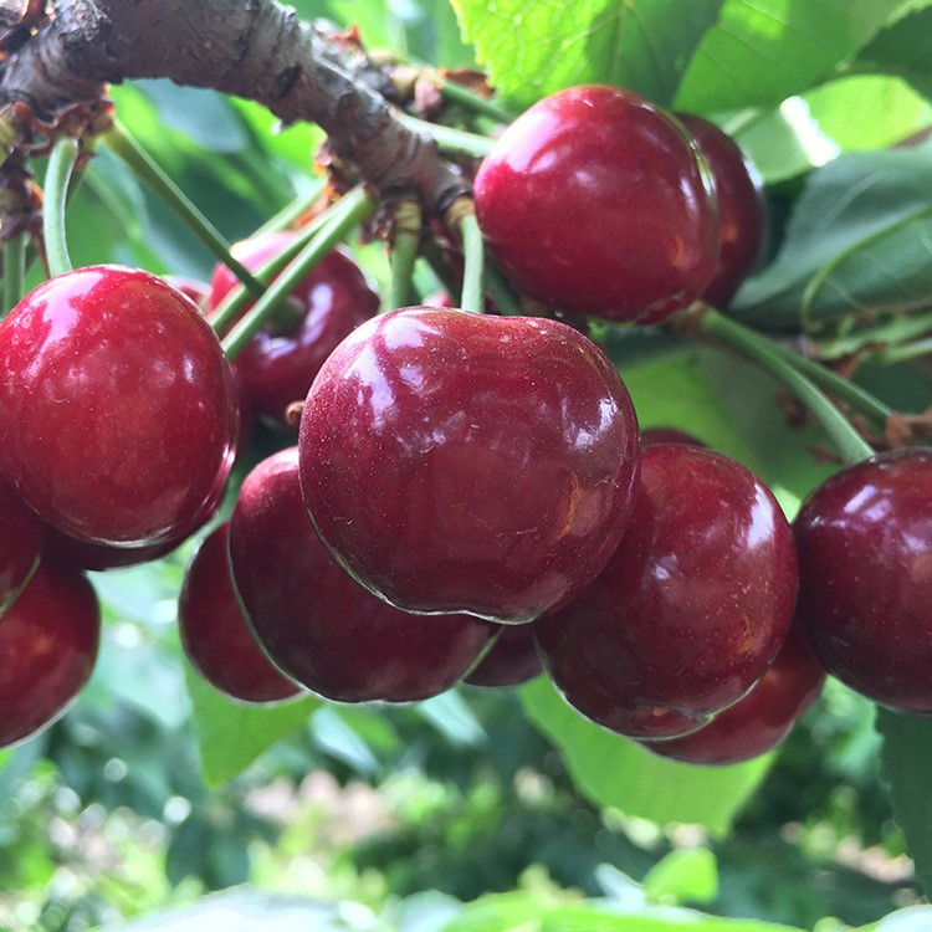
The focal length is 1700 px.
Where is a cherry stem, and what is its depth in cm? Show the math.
Location: (782, 374)
Edge pixels: (692, 305), (871, 454)
Size in pixels = √((871 - 692)² + (454 - 305)²) = 233 px
Real size ≈ 2.1 cm
Distance from the camera = focal length · real size / size in pixels = 1700 · 2.1 / 233 = 15.3 cm
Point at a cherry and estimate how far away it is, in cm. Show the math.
Location: (470, 461)
Edge pixels: (301, 421), (631, 496)
Size in pixels = √((631 - 301)² + (496 - 421)²) = 338 px
Real size ≈ 2.4 cm
Distance from the camera = focal length · real size / size in pixels = 1700 · 2.4 / 338 = 12.1 cm
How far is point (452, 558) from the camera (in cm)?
12.0
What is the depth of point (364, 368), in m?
0.122
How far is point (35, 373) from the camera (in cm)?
12.5
